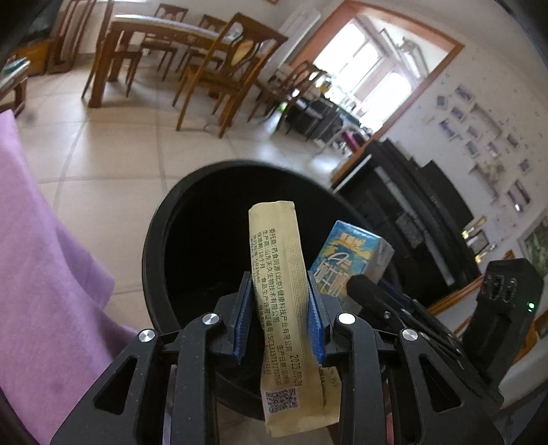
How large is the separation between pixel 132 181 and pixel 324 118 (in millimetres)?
2416

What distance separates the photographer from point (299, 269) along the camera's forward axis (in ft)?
0.34

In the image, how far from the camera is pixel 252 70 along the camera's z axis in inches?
47.74

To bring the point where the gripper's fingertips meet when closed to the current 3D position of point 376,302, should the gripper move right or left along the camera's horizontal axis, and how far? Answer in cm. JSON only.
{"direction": "right", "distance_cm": 6.5}

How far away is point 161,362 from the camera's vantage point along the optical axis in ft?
0.19

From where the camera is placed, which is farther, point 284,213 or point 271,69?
point 271,69

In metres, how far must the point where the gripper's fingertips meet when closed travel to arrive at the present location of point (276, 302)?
0.03

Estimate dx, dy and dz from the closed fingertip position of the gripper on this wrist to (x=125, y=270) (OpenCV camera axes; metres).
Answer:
(-0.590, 0.126, 0.545)

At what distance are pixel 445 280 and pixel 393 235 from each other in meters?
0.74

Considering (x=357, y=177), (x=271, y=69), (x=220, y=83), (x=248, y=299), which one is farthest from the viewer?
(x=271, y=69)

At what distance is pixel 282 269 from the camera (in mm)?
102

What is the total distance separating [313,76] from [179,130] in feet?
5.43

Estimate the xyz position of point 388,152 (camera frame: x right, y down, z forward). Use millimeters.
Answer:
(883, -600, 1394)

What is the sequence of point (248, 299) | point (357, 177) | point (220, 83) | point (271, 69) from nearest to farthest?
point (248, 299), point (220, 83), point (357, 177), point (271, 69)

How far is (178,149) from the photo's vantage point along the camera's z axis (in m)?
1.24

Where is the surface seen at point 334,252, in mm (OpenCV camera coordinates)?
(45, 17, 154)

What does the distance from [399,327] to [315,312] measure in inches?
2.41

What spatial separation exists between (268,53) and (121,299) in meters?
1.62

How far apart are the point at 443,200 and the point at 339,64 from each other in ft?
10.16

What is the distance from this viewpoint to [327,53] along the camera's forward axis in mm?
2546

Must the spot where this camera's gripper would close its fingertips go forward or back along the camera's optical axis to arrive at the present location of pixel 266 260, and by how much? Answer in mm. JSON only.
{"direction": "back", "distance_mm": 26}

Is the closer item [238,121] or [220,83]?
[220,83]

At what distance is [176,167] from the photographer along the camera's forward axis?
1.14m

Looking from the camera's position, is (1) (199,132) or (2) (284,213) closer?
(2) (284,213)

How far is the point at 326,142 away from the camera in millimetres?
2951

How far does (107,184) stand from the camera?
80.7 centimetres

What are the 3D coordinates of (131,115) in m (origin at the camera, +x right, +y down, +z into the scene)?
(-1.080, -0.863, 1.152)
